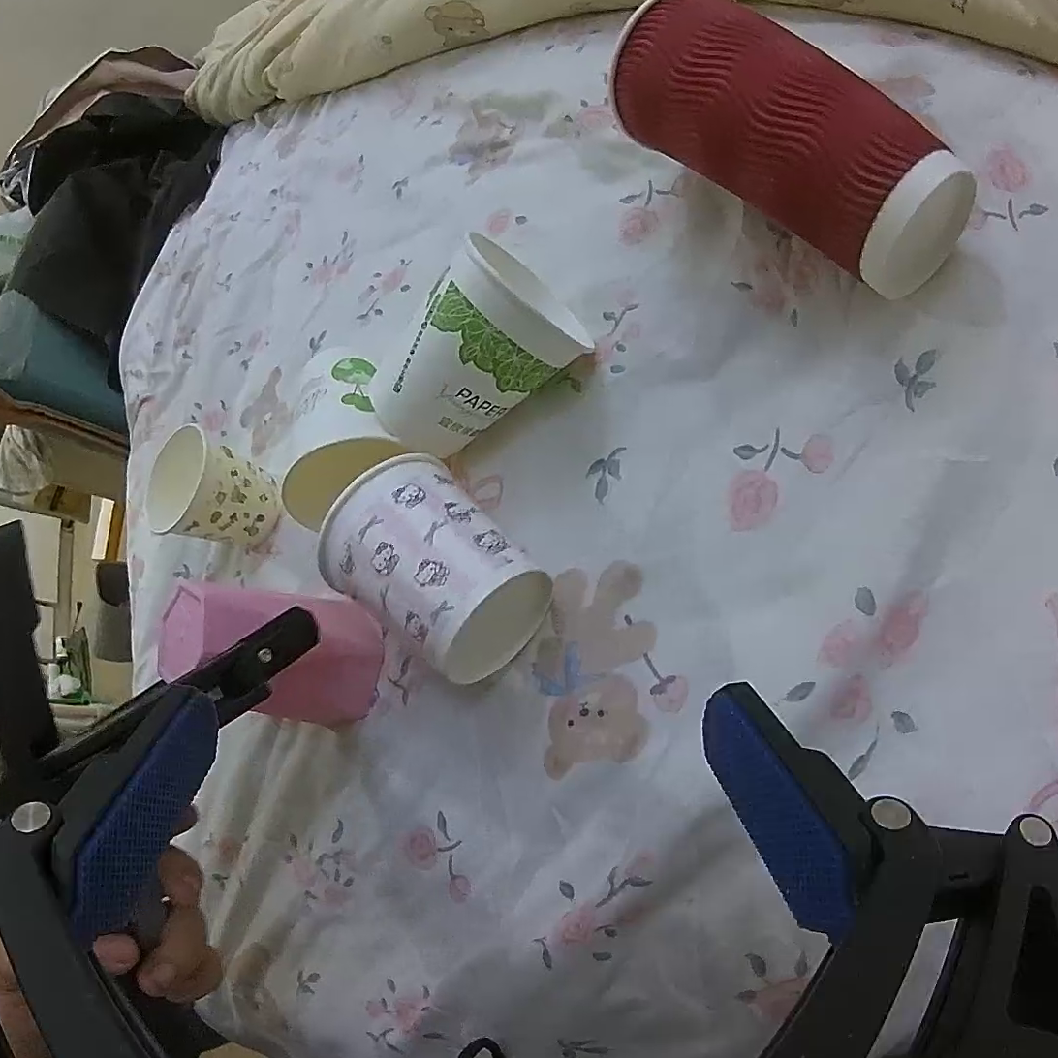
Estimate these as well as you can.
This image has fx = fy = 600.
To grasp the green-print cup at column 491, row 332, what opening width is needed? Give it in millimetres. I'd put it at 55 millimetres.
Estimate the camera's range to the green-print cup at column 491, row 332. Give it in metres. I'd estimate 0.215 metres.
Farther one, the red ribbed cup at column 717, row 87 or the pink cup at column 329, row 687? The pink cup is farther.
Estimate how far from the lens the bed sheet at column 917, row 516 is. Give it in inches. That's 5.6 inches.
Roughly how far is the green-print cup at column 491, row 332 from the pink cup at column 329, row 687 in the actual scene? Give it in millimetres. Close to 172 millimetres.
